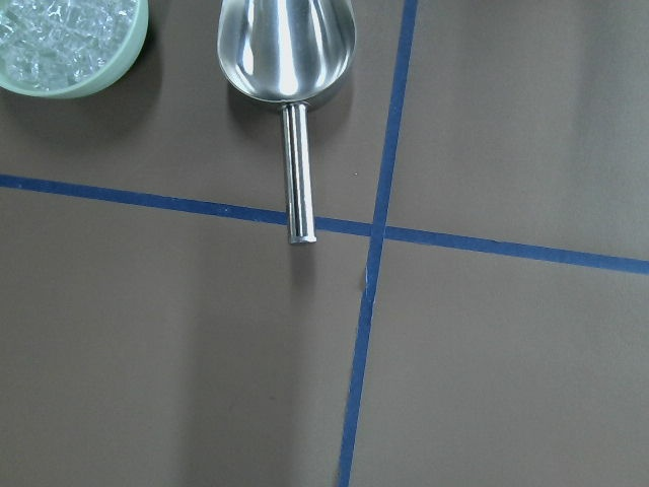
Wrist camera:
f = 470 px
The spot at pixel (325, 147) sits 36 cm from the camera.
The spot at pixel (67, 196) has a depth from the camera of 37 cm.
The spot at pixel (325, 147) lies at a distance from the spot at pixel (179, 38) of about 14 cm.
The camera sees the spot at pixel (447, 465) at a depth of 35 cm.
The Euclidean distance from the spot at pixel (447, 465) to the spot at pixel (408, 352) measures 9 cm.
